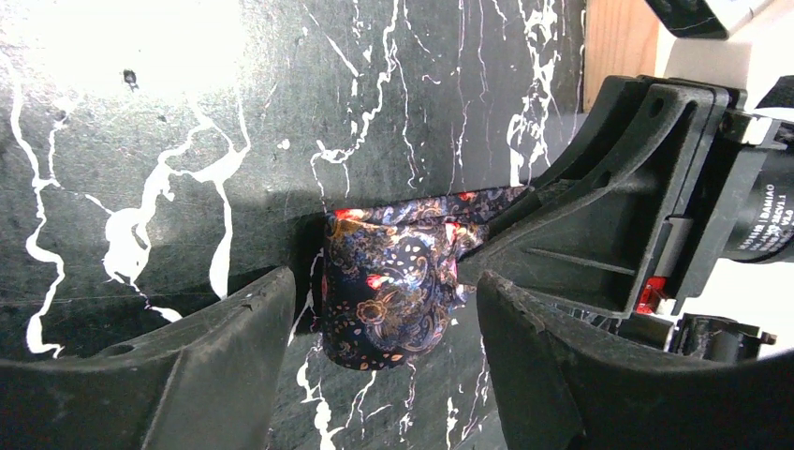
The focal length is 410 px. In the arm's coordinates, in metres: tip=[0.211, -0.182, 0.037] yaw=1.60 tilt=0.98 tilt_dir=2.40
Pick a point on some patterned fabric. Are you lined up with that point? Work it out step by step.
Patterned fabric: pixel (398, 244)
Where the gripper would land if lowered straight down: (383, 277)
Gap right in the image ~ -0.005 m (measured parallel to the ground, though from here the point appears right of the landing spot)
Gap up in the image ~ 0.015 m
Image right, in the arm's axes = (cos(yaw), sin(yaw)) = (cos(1.60), sin(1.60)) = (-0.029, 1.000)
Image up, in the arm's axes = (-sin(yaw), cos(yaw)) = (-1.000, -0.029)
Move = gap right * image right + gap up * image up = -0.005 * (-0.029, 1.000) + 0.015 * (-1.000, -0.029) = (-0.015, -0.005) m
Goal = tip + move = (0.211, -0.182) + (-0.015, -0.005) = (0.196, -0.187) m
Distance to move = sqrt((-0.015)**2 + (-0.005)**2) = 0.016 m
Lined up (within 0.02 m)? 0.016 < 0.02, so yes
